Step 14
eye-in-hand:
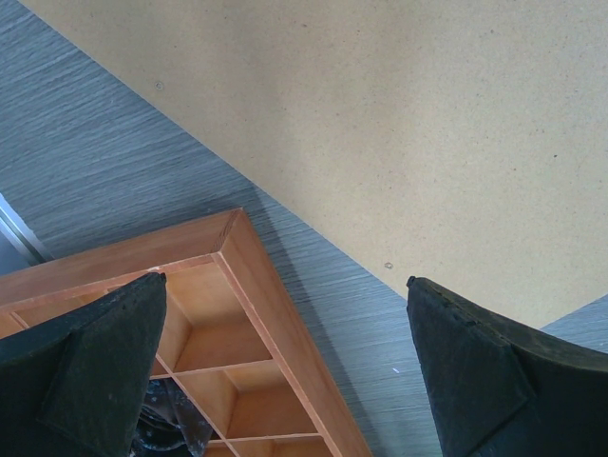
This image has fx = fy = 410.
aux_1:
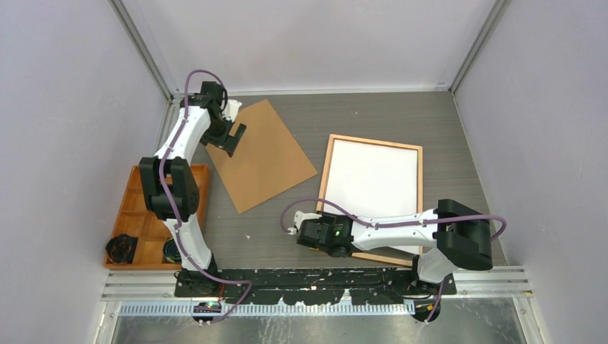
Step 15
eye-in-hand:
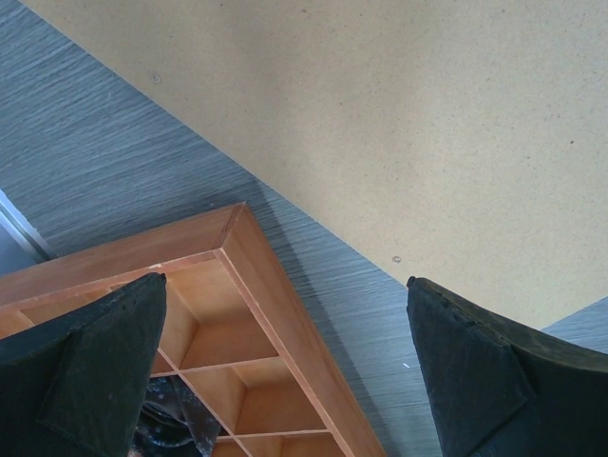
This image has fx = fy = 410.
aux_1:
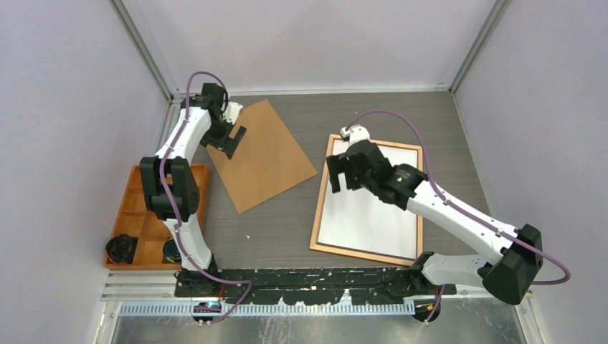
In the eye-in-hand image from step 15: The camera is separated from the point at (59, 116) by 23.9 centimeters.
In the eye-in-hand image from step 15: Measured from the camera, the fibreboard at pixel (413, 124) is 21.2 centimeters away.
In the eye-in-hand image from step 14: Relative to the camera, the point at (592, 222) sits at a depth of 23.5 centimeters.
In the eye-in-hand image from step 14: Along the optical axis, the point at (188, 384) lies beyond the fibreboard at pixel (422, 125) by 8.2 centimeters.
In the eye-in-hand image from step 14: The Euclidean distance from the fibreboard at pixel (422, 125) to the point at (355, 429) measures 27.6 centimeters.
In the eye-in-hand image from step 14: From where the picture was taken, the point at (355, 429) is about 36.5 centimeters away.
